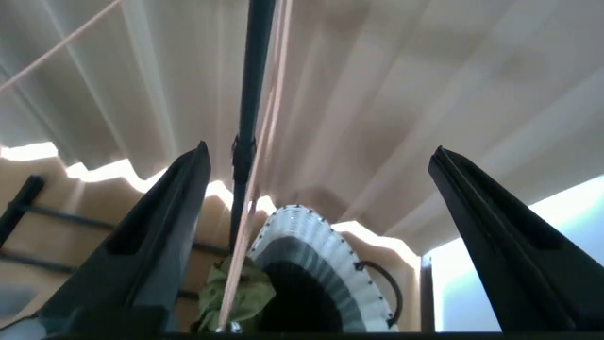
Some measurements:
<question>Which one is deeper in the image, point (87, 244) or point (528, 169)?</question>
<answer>point (87, 244)</answer>
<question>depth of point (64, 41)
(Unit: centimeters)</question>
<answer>63.7 cm</answer>
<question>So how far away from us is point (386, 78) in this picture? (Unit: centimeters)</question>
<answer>66.7 cm</answer>
